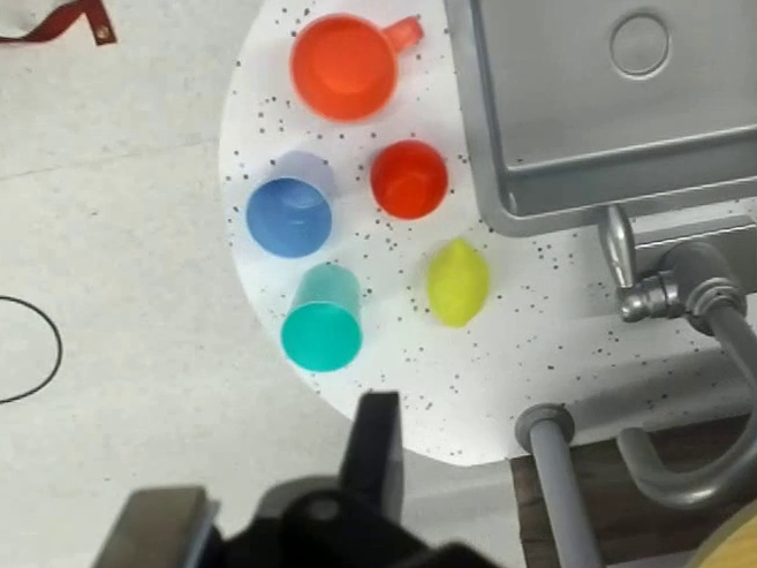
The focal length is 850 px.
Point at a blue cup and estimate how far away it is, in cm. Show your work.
Location: (287, 214)
Opposite edges: (247, 205), (331, 205)
Size in the image = 331 − 247 = 84 px
Physical size ≈ 4.6 cm
Distance = focal length × physical size / size in the image = 850 × 4.6 / 84 = 46.5 cm
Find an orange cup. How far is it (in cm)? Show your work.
Location: (343, 55)
Opposite edges: (290, 66), (397, 69)
Size in the image = √((397 − 290)² + (69 − 66)²) = 107 px
Physical size ≈ 5.7 cm
Distance = focal length × physical size / size in the image = 850 × 5.7 / 107 = 45.3 cm
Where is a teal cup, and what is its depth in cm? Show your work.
Location: (323, 320)
Opposite edges: (286, 317), (358, 317)
Size in the image = 358 − 286 = 72 px
Physical size ≈ 4.2 cm
Distance = focal length × physical size / size in the image = 850 × 4.2 / 72 = 49.6 cm
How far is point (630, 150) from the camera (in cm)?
58.8
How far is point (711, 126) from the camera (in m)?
0.586
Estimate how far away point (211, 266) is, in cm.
114.0
